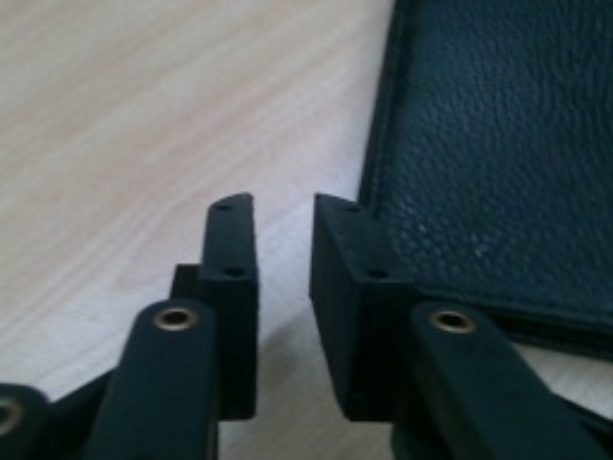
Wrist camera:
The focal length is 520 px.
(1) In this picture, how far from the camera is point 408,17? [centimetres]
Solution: Maybe 17.1 centimetres.
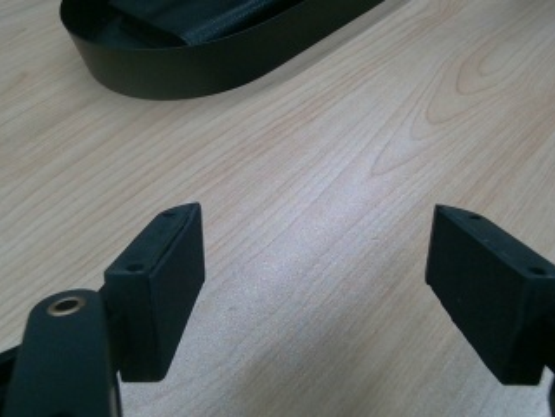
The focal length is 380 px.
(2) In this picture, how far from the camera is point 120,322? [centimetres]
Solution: Maybe 6.9 centimetres.
